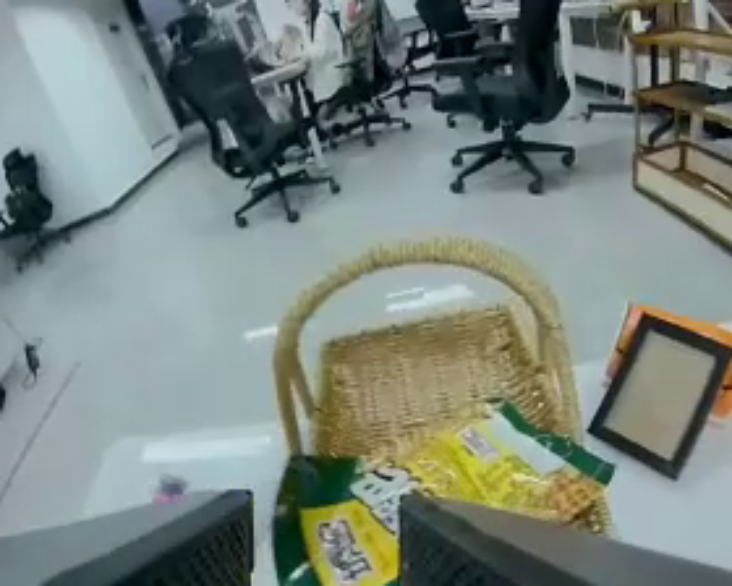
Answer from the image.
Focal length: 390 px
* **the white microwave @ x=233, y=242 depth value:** White microwave not found
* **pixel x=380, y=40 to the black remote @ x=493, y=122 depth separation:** Not in view
